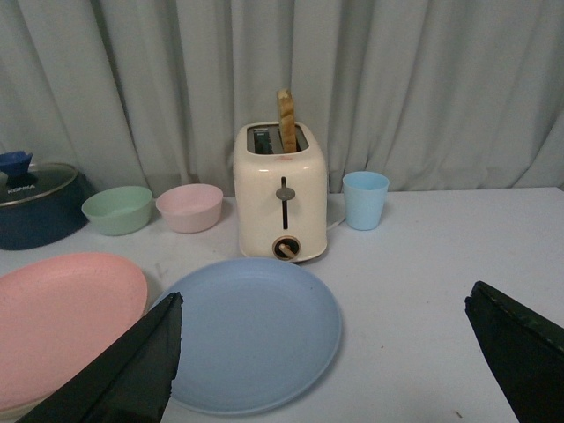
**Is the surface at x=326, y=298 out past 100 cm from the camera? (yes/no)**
No.

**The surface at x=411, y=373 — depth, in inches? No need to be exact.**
14 in.

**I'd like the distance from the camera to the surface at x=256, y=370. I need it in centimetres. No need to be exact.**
37 cm.

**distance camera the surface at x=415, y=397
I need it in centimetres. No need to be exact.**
34 cm.

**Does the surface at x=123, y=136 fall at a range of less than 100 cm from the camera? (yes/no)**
Yes.

